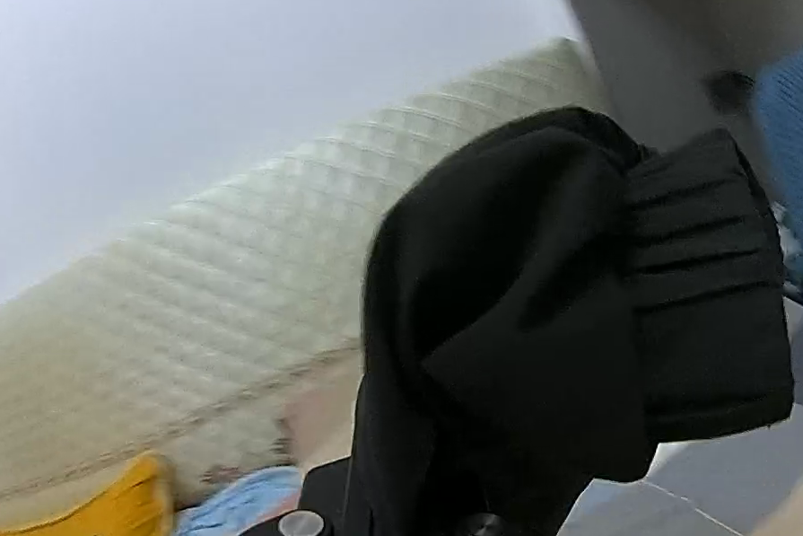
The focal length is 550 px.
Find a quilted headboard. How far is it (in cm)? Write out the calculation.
Location: (177, 341)
Opposite edges: (209, 189), (316, 381)
Apparent size = √((316 − 209)² + (381 − 189)²) = 220 px
Real size ≈ 39.3 cm
Depth = focal length × real size ÷ apparent size = 550 × 39.3 ÷ 220 = 98.2 cm
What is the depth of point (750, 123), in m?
1.055
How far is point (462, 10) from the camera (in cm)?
102.3
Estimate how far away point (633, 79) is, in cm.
101.3
